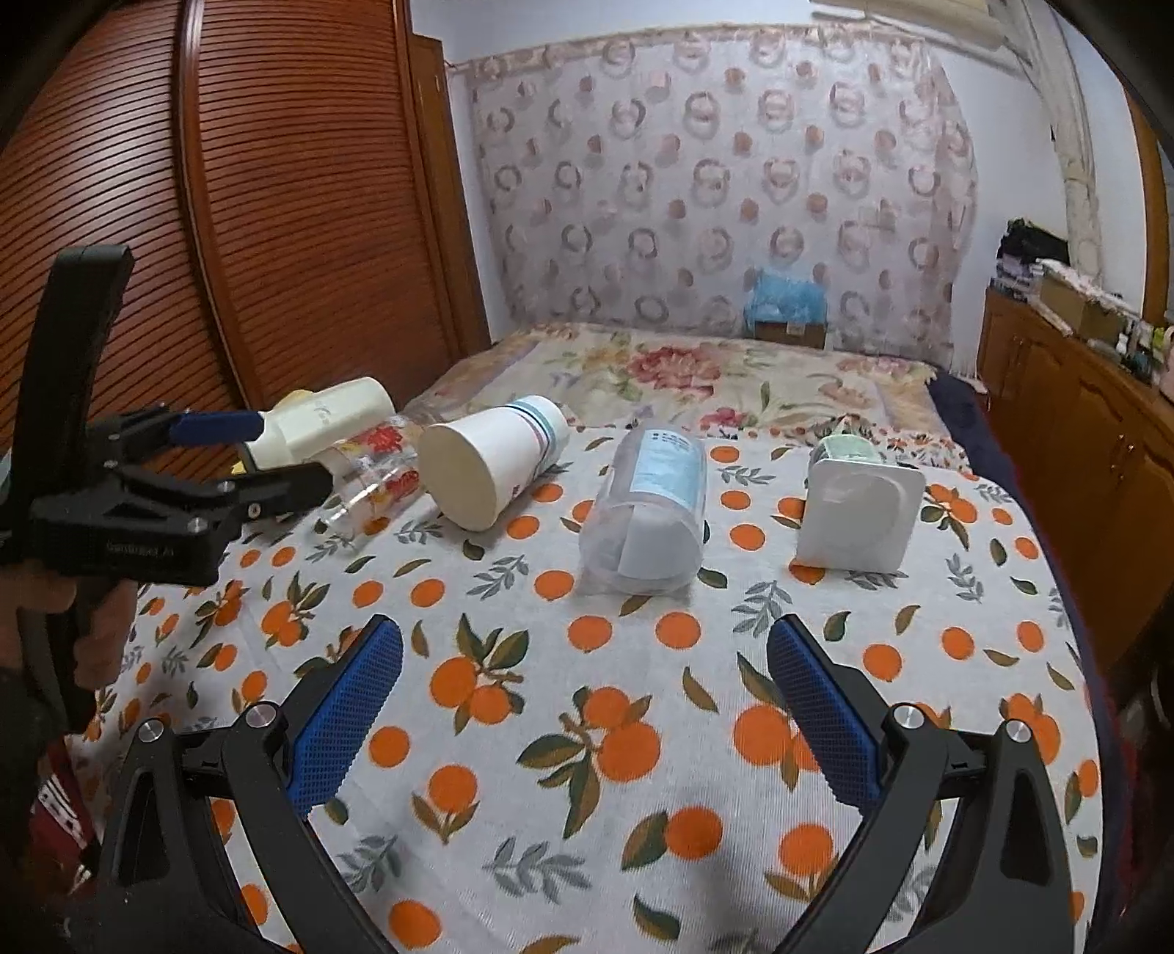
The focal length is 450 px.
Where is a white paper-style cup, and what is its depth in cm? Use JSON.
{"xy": [483, 459], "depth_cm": 24.1}
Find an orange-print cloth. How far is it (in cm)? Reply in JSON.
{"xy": [577, 770], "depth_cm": 15.3}
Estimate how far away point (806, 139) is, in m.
1.263
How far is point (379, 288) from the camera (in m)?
1.019
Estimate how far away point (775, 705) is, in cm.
16.2
